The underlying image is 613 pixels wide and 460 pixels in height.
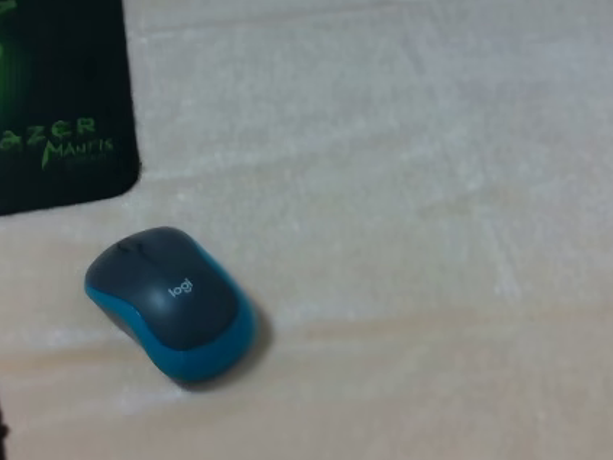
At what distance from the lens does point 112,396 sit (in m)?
0.406

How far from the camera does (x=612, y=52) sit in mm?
560

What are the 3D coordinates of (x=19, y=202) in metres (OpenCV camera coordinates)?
(-0.160, -0.015, 0.487)

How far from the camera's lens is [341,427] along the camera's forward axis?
1.279 feet

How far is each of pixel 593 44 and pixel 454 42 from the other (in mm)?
89

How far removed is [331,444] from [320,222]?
0.425 feet

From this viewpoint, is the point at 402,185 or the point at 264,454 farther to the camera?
the point at 402,185

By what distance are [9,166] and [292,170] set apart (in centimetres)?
16.4

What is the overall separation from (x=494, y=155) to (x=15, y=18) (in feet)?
1.115

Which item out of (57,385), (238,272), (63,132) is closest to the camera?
(57,385)

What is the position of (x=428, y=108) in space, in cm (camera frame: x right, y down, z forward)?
(7.4, -7.4, 53.0)

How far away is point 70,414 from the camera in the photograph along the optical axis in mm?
401

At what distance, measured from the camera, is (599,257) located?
449 mm

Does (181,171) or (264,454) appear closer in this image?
(264,454)

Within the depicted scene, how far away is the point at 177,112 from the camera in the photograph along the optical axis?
21.07 inches

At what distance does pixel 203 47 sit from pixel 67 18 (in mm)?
101

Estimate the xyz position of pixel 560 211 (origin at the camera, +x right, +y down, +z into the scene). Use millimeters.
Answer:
(136, -10, 471)

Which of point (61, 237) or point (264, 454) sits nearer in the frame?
point (264, 454)

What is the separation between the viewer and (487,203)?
47.6 centimetres

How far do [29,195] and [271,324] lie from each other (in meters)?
0.166

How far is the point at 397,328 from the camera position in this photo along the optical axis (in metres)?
0.423

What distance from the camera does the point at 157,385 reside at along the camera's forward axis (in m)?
0.408

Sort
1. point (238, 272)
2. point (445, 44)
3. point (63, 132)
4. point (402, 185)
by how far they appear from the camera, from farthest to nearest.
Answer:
point (445, 44)
point (63, 132)
point (402, 185)
point (238, 272)
